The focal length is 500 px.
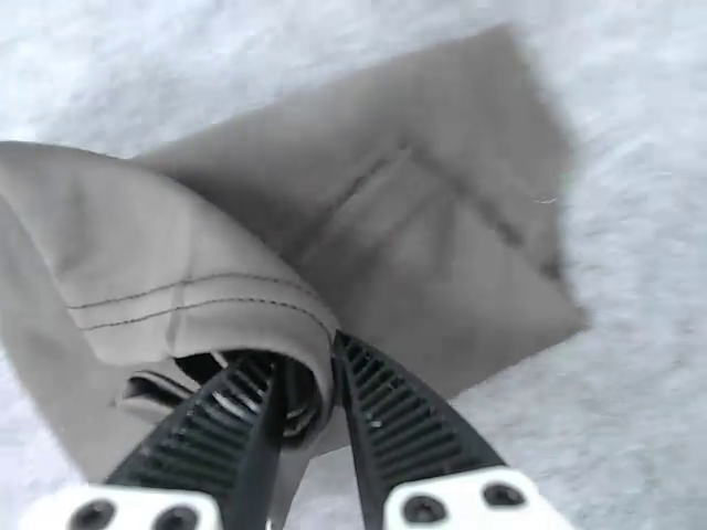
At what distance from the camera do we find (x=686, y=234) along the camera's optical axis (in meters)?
0.208

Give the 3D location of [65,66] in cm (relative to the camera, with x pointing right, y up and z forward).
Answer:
(-10.1, 7.1, 18.5)

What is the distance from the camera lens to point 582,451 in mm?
216

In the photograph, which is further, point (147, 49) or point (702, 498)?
point (702, 498)

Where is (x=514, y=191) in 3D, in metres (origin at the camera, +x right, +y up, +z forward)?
(0.069, 0.028, 0.202)

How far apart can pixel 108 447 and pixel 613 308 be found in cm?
21.2

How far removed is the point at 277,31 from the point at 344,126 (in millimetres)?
43

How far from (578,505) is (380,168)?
169mm

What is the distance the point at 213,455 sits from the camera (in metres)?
0.093

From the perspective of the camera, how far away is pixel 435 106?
0.194 meters

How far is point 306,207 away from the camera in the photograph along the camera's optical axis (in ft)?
0.661

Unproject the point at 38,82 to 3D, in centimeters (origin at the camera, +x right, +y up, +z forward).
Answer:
(-11.1, 6.5, 18.5)

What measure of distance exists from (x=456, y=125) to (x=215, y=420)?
14.5 centimetres

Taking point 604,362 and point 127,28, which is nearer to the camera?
point 127,28

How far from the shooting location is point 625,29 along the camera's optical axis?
197mm

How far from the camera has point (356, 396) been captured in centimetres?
11.0

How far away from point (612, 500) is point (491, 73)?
0.189 meters

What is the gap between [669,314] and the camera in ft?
0.695

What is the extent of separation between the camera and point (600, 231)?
8.08 inches

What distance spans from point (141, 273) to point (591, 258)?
6.73 inches

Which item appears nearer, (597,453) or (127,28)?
(127,28)
